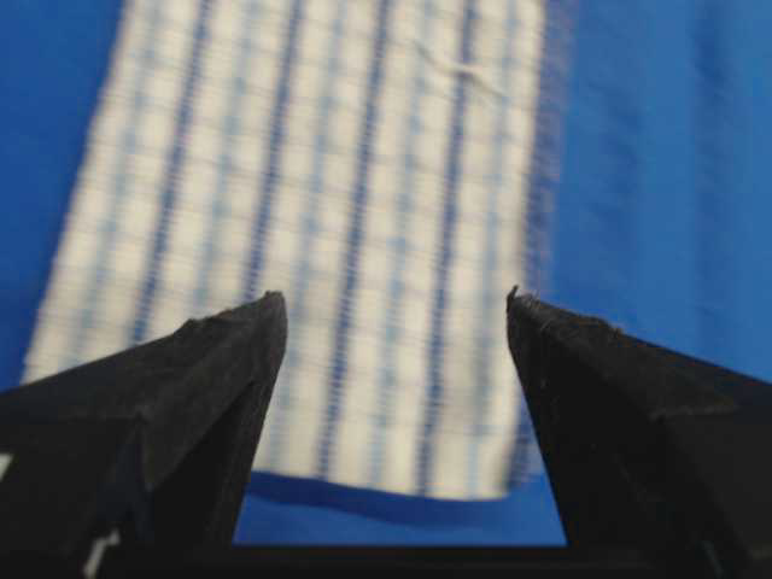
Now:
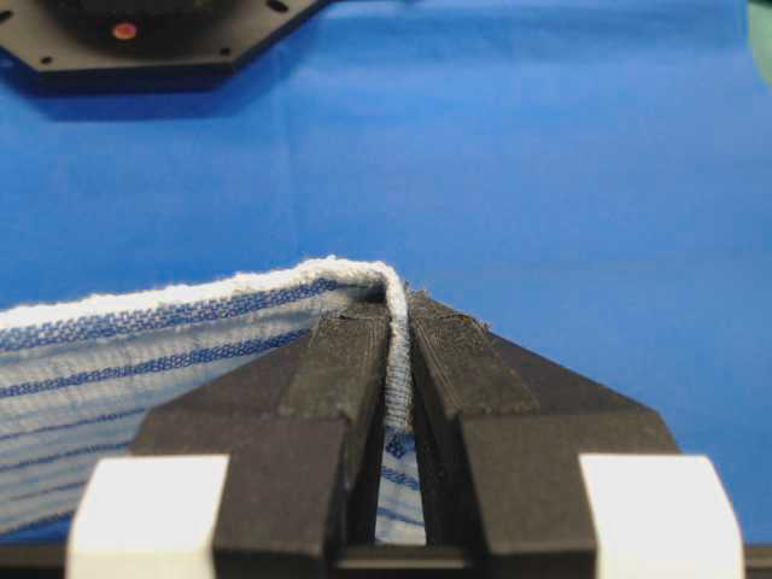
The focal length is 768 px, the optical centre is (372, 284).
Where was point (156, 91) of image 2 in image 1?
out of view
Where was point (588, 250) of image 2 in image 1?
out of view
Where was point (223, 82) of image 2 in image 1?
out of view
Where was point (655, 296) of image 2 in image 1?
out of view
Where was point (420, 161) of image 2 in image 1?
out of view
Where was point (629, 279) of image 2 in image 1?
out of view
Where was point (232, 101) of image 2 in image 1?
out of view
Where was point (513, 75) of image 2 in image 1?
out of view
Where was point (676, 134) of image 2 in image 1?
out of view
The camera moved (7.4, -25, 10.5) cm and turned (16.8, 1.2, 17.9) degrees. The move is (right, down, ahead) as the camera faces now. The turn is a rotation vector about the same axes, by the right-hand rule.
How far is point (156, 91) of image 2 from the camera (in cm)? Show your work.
In image 1: out of view, so can't triangulate
Estimated depth ~ 33.9 cm
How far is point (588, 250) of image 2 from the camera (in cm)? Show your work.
In image 1: out of view, so can't triangulate
Estimated depth ~ 30.5 cm
